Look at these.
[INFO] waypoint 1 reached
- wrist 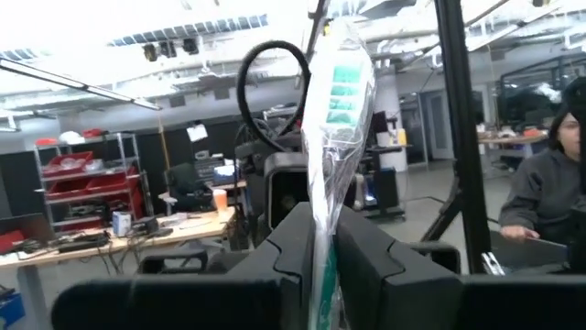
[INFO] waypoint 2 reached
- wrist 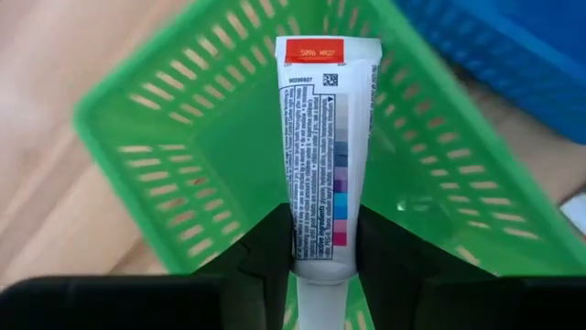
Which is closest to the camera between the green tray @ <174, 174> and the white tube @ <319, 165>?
the white tube
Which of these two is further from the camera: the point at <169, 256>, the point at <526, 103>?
the point at <526, 103>
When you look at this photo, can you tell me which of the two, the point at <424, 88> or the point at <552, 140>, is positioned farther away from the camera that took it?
the point at <552, 140>
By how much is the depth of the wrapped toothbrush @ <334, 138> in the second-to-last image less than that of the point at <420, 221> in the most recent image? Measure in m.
0.03 m
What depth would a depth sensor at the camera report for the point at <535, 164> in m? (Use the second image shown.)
approx. 0.14 m
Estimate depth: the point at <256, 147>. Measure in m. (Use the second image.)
approx. 0.16 m
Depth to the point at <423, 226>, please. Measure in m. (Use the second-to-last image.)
approx. 3.49 m
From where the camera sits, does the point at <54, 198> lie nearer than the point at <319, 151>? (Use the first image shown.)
no
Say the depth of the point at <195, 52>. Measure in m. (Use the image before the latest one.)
approx. 4.25 m
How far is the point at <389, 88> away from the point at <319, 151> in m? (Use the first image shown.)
approx. 5.05 m
